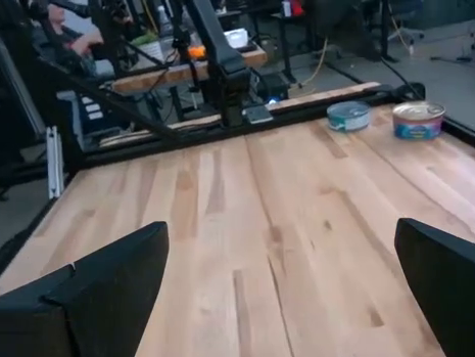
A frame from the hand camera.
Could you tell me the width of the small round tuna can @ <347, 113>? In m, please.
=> Best guess: 0.079 m.
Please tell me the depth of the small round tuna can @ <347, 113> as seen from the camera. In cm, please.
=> Around 66.5 cm.
